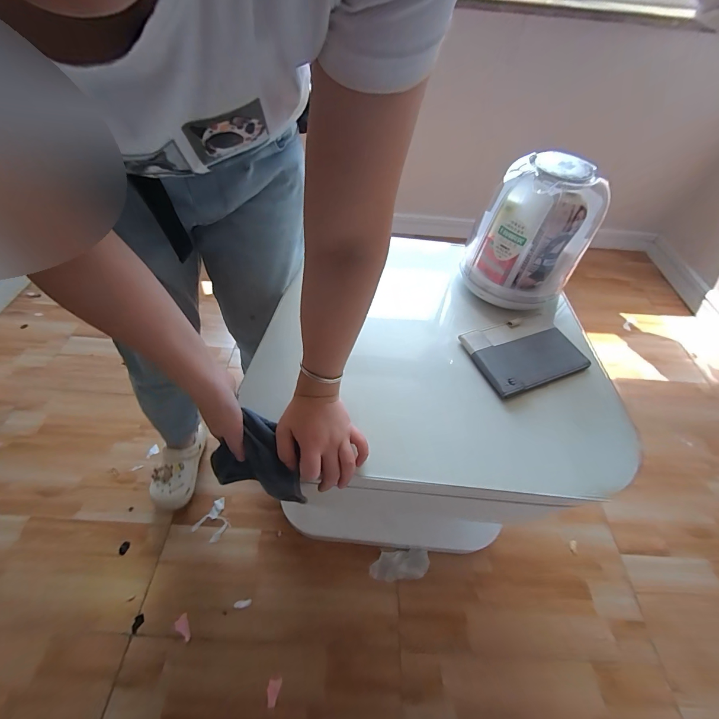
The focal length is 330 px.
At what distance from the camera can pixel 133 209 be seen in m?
0.494

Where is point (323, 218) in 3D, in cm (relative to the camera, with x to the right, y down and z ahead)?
(-3.3, -12.7, 29.9)

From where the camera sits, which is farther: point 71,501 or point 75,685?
point 71,501

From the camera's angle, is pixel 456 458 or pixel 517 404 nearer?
pixel 517 404

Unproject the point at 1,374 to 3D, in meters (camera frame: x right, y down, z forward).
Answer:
(-1.135, 0.048, 1.057)

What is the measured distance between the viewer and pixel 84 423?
3.250ft

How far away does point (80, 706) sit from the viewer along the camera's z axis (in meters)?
0.650

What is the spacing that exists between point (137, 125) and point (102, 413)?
42.72 inches

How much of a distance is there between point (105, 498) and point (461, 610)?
36.43 inches

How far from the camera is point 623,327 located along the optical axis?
1304mm

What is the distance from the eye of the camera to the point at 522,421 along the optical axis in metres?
0.620

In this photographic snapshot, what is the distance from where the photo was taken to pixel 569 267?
56.5 centimetres

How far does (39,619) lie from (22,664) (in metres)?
0.073

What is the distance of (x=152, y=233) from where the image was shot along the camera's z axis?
0.517 metres

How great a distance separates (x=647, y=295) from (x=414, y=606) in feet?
4.877

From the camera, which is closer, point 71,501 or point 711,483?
point 71,501

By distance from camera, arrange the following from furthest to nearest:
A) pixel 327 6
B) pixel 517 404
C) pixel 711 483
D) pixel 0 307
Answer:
pixel 0 307, pixel 711 483, pixel 517 404, pixel 327 6

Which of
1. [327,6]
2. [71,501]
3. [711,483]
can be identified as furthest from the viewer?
[711,483]

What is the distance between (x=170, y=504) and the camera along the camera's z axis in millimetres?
809

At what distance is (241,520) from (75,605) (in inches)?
14.66

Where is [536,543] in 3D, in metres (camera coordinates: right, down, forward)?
(0.457, 0.477, 0.861)

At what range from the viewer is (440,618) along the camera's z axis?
76.6cm

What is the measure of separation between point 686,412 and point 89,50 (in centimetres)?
154.1
